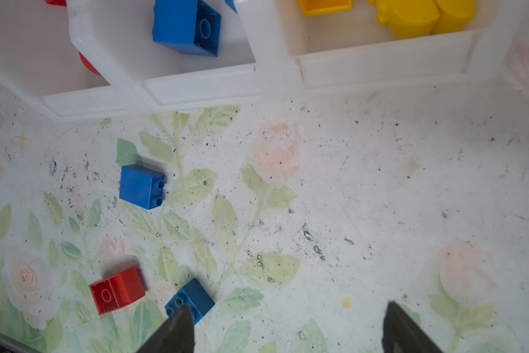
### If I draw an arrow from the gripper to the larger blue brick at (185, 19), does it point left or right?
left

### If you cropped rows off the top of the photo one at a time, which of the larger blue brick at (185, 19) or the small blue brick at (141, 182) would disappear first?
the larger blue brick

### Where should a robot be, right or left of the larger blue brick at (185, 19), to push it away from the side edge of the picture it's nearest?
left

